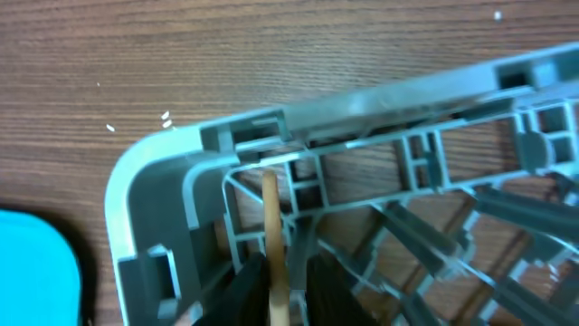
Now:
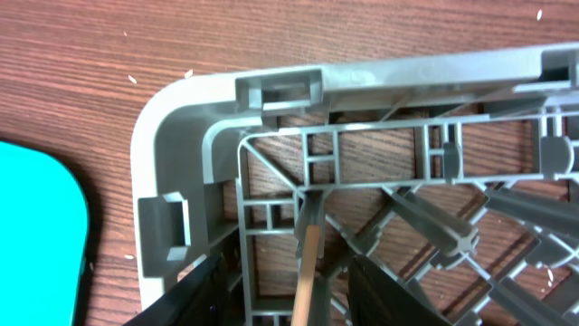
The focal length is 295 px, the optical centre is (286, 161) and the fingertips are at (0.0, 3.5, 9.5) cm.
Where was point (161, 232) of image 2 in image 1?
[149, 288]
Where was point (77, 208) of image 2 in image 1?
[67, 269]
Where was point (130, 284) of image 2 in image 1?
out of view
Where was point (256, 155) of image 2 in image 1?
[241, 188]
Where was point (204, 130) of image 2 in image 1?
[182, 176]
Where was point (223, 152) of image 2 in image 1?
[206, 192]
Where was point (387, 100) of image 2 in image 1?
[358, 125]
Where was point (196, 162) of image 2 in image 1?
[178, 209]
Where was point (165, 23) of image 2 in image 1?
[136, 69]
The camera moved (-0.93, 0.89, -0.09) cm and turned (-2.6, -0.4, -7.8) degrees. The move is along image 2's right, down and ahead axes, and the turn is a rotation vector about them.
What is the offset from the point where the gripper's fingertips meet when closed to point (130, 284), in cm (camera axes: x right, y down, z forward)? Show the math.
Same point in image 1: out of view, so can't triangulate
Estimated depth ≈ 21.8 cm
Right of the camera ≈ -11.7 cm
Down from the camera ≈ 9.2 cm
From the fingertips = (right, down, depth) - fingertips = (-11.7, 9.2, 21.8) - (0.0, 3.5, 9.5) = (-11.7, 5.7, 12.3) cm
Would the fingertips close on that exact spot? no
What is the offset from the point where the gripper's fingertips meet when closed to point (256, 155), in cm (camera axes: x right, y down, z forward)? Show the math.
Same point in image 1: (241, 188)
Lens distortion: small
With the camera's turn undone = (241, 188) rotated by (2.6, 0.4, 7.8) degrees = (241, 168)
Parallax in x = 241 - 256 = -15 px
Pixels from centre = 241 - 286 = -45 px
Depth = (focal length × move right - pixels from centre × move ahead) / parallax = (295 × (-0.93) - (-45) × (-0.09)) / (-15) = (-274.35 - 4.05) / (-15) = -278.4 / (-15) = 18.6 cm
Right of the camera = (x - centre x) × depth / focal length = (256 - 286) × 18.6 / 295 = -1.9 cm
Down from the camera = (y - centre y) × depth / focal length = (155 - 161) × 18.6 / 295 = -0.4 cm
From the fingertips = (right, down, depth) - fingertips = (-1.9, -0.4, 18.6) - (0.0, 3.5, 9.5) = (-1.9, -3.9, 9.1) cm
Would the fingertips close on that exact spot? no
